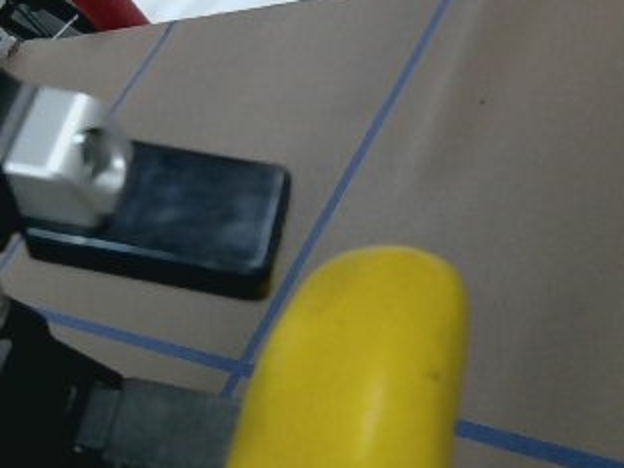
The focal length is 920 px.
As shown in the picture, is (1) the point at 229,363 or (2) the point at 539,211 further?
(1) the point at 229,363

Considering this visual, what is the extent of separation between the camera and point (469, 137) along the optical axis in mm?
677

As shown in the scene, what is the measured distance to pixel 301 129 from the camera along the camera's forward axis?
79.8 cm

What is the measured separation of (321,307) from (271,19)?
2.718ft

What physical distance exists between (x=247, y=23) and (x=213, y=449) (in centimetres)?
78.8

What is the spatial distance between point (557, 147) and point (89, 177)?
0.524 meters

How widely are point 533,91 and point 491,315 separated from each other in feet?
0.619

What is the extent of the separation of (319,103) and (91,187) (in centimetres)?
67.7

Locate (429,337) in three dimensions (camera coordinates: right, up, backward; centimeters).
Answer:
(1.9, -1.7, -15.5)

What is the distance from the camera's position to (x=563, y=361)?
52.2 centimetres

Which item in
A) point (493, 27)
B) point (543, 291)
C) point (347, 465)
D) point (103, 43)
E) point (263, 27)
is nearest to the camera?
point (347, 465)

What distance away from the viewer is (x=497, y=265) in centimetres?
58.9

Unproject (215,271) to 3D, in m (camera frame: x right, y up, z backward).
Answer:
(-0.015, -0.006, -0.142)

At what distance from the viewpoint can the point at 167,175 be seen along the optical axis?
149 mm

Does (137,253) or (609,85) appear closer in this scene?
(137,253)

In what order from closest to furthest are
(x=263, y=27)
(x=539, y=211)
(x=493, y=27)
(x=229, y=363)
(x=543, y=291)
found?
1. (x=543, y=291)
2. (x=539, y=211)
3. (x=229, y=363)
4. (x=493, y=27)
5. (x=263, y=27)

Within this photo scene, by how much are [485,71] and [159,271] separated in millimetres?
601

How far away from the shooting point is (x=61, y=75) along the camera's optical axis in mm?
1183

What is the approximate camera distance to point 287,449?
0.474 ft

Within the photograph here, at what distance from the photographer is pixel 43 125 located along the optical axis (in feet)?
0.461

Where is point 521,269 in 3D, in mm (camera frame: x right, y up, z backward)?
(126, -21, -576)

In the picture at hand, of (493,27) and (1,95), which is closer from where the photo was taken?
(1,95)

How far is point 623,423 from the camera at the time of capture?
0.482m
